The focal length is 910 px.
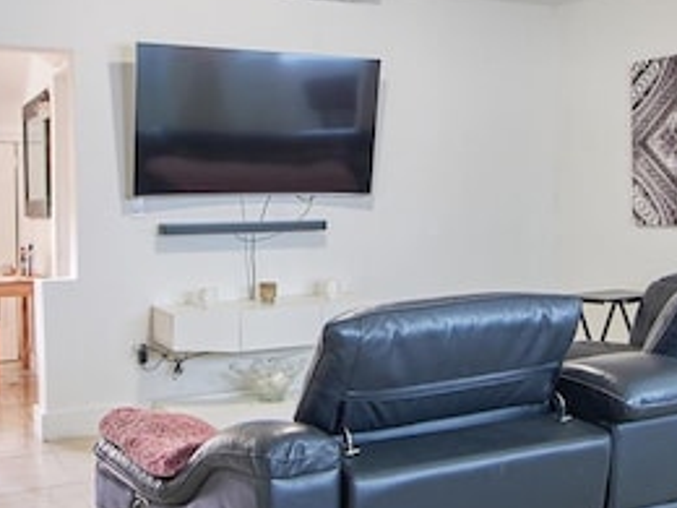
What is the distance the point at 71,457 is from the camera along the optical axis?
484 cm

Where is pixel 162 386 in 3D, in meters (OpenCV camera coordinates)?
(-1.00, 0.76, 5.45)

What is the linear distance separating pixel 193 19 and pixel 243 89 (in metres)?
0.51

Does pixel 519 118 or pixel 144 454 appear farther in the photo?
pixel 519 118

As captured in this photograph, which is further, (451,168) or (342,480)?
(451,168)

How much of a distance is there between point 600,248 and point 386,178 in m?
1.51

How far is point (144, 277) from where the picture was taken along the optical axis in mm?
5373

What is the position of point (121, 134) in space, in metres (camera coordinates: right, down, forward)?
(-1.22, -0.69, 5.26)

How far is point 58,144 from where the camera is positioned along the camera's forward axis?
19.3 feet

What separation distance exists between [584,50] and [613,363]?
4121 mm

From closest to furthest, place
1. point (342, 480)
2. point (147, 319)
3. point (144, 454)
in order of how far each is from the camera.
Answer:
point (342, 480) < point (144, 454) < point (147, 319)

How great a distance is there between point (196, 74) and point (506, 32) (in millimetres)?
2308

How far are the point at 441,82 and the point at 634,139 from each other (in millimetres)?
1336

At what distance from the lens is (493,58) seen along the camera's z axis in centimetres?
621

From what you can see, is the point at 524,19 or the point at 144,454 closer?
the point at 144,454

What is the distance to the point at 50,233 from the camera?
6.39 meters

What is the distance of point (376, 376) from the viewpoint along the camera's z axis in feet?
6.72

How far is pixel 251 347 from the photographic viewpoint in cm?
536

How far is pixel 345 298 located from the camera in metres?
5.80

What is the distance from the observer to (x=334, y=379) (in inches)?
79.7

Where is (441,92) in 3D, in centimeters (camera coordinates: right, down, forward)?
(70, -110, 609)

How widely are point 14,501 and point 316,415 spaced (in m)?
2.57

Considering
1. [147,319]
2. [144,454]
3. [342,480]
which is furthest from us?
[147,319]
